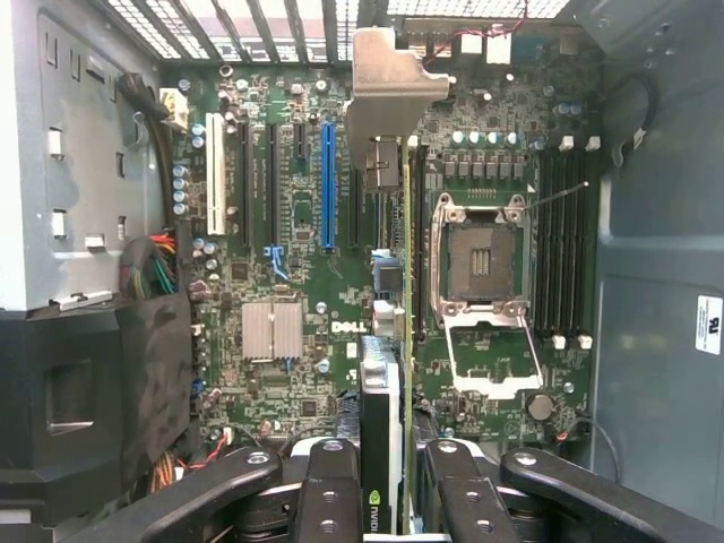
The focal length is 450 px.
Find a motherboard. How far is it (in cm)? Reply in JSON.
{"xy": [302, 251], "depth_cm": 33.6}
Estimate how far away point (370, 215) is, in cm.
33.4
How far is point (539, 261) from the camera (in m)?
0.341
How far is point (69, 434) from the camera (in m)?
0.205
